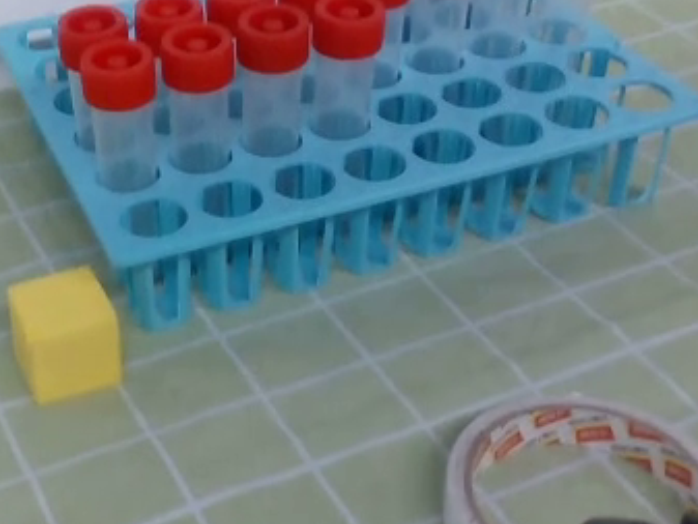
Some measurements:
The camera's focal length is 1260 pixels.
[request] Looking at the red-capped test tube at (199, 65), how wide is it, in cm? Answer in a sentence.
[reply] The red-capped test tube at (199, 65) has a width of 2.6 centimeters.
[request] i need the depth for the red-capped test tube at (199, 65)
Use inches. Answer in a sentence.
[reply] The z-distance from the camera to the red-capped test tube at (199, 65) is 20.6 inches.
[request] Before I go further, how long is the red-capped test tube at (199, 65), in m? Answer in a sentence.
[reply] At its longest, the red-capped test tube at (199, 65) measures roughly 0.066 meters.
